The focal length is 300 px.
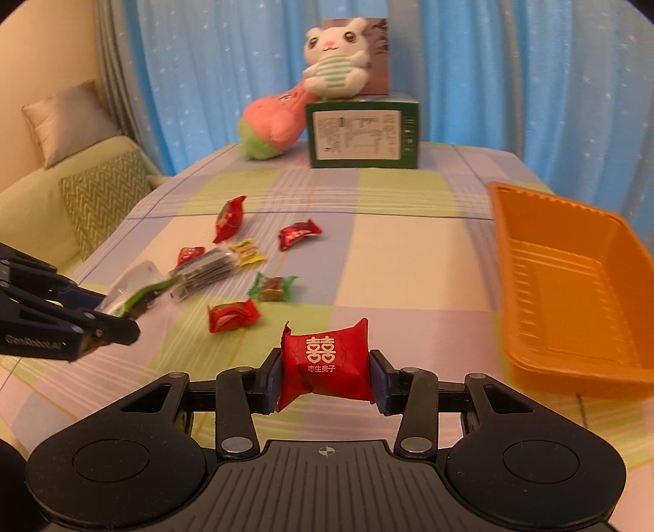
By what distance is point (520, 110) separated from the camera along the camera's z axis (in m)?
0.543

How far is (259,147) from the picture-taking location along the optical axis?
59.2 centimetres

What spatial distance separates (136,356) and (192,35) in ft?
3.972

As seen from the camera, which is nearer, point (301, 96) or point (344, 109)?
point (344, 109)

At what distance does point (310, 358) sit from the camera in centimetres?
12.8

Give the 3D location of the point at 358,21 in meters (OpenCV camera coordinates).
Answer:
(0.065, -0.519, 0.440)

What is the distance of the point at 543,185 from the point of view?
18.67 inches

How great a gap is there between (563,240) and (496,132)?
0.520 meters

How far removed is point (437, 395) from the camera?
0.078 m

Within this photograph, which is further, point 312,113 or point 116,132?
point 116,132

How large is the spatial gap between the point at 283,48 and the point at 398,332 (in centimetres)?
92.5

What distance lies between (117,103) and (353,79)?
4.537ft

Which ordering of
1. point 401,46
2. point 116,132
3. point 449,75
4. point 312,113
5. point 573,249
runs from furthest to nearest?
1. point 116,132
2. point 449,75
3. point 401,46
4. point 312,113
5. point 573,249

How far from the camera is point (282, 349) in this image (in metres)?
0.133

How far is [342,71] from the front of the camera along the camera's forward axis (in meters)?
0.452

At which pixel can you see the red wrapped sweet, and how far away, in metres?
[325, 362], 0.127 metres

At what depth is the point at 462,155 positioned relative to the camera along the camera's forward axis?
23.33 inches

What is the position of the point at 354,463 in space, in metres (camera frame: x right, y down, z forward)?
(0.006, 0.035, 0.052)
